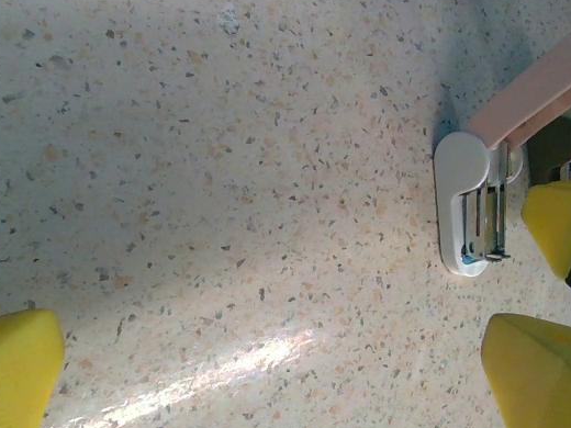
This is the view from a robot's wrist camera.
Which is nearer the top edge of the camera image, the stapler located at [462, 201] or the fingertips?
The stapler located at [462, 201] is closer to the top edge than the fingertips.
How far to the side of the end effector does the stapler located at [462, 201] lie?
Around 83 mm to the right.
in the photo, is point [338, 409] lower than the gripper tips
Yes.
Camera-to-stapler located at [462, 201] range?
It's roughly 184 mm from the lens.
